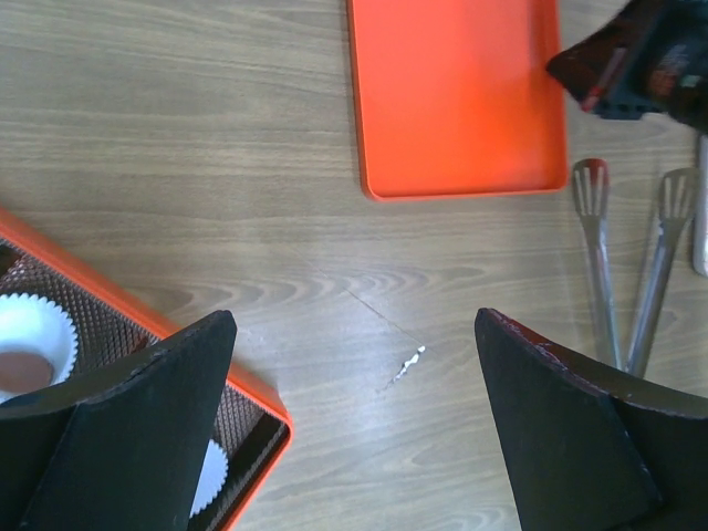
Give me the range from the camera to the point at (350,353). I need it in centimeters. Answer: Roughly 36.0 cm.
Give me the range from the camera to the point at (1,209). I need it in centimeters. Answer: 26.7 cm, roughly.
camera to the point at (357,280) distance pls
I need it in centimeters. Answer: Estimated at 35.9 cm.
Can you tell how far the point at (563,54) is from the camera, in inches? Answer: It's 14.3 in away.
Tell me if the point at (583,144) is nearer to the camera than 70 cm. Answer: yes
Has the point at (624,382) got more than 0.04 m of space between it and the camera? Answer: yes
